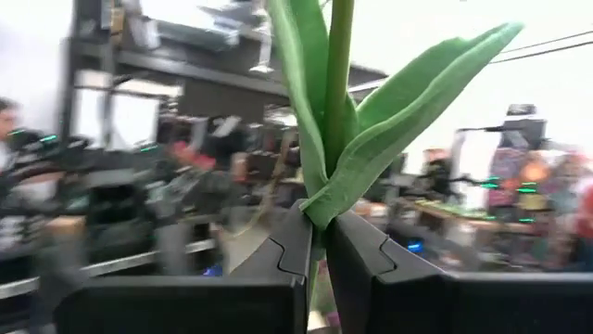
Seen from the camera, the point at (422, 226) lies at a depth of 141 in.
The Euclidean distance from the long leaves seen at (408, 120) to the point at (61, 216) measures 72 in.
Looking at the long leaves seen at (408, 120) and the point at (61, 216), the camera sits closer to the long leaves seen at (408, 120).
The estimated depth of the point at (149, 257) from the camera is 11 in.
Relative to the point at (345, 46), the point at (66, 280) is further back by 5 in.
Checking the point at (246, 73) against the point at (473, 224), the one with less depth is the point at (473, 224).
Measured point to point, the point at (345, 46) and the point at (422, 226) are 152 in apart.
